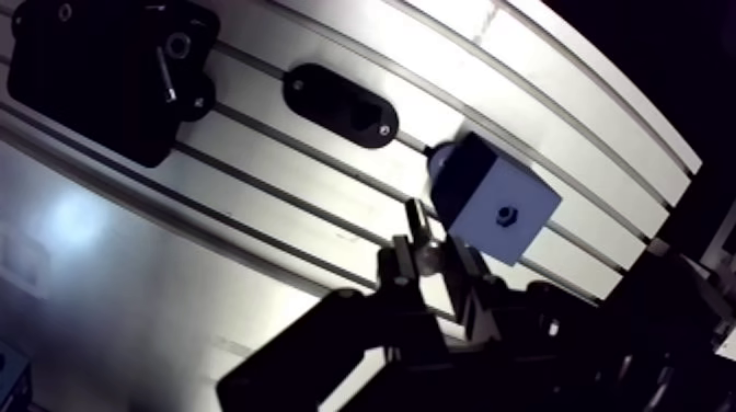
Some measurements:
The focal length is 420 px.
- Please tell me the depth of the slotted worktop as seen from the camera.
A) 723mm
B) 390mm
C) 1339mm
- B
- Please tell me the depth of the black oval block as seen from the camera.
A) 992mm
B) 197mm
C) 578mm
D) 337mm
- D
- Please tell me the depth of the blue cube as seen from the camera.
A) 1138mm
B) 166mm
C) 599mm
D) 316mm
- D
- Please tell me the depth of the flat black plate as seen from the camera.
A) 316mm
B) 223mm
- A
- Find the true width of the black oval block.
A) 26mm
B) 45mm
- B
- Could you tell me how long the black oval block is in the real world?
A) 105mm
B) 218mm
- A
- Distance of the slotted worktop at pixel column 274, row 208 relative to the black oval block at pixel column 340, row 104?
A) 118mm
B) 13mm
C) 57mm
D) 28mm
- A
